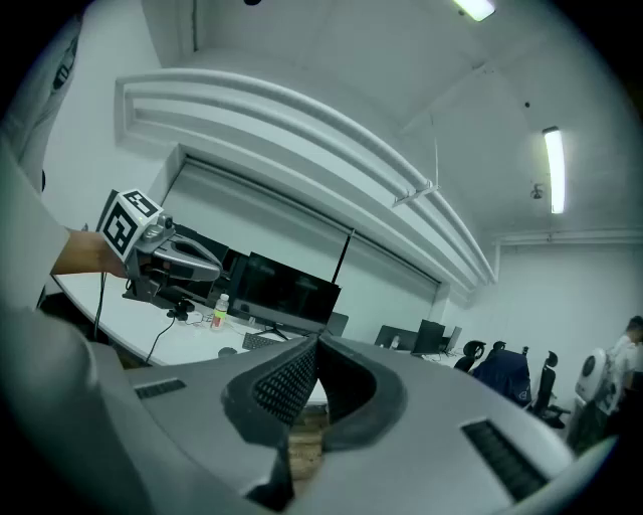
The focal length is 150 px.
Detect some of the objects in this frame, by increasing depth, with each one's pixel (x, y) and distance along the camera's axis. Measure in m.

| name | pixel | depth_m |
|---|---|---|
| black computer monitor | [199, 292] | 0.653 |
| black keyboard | [251, 341] | 0.705 |
| black computer monitor | [220, 250] | 0.738 |
| black computer monitor | [269, 291] | 0.849 |
| black computer monitor | [337, 324] | 1.147 |
| black computer monitor | [429, 337] | 1.160 |
| black computer monitor | [407, 338] | 1.444 |

